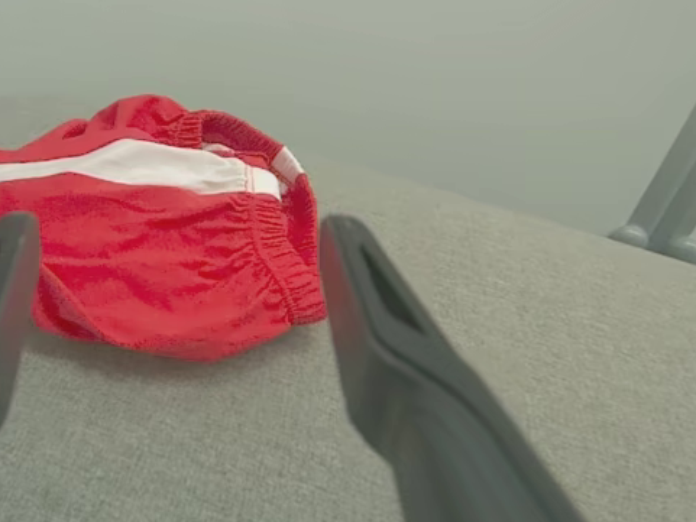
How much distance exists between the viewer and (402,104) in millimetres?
771

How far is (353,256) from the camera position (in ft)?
0.335

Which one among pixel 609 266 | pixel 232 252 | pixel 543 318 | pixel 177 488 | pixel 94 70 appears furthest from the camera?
pixel 94 70

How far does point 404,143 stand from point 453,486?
734mm

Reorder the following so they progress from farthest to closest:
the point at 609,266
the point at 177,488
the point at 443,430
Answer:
1. the point at 609,266
2. the point at 177,488
3. the point at 443,430

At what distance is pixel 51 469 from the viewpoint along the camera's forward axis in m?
0.229

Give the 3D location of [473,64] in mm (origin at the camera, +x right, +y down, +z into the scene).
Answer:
(124, -201, 750)

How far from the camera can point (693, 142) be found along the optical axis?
78.7 cm

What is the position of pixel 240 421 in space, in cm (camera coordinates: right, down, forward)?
(-4.0, 6.1, 27.2)

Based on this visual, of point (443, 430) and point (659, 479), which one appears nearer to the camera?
point (443, 430)

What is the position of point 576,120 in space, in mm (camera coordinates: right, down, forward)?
(225, -145, 781)

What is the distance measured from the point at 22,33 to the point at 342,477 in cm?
65.2

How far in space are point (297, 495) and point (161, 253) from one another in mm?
109

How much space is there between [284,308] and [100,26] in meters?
0.550

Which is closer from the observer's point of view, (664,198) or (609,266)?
(609,266)

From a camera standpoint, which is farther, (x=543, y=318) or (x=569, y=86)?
(x=569, y=86)

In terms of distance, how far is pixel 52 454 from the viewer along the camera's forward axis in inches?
9.18

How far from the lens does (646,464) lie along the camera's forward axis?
0.323 m

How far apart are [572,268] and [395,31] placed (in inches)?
14.76

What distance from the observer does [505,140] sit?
794 mm

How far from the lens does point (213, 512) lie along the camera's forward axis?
0.239m

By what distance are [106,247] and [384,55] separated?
52.2 centimetres

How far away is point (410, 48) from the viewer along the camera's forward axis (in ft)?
2.427
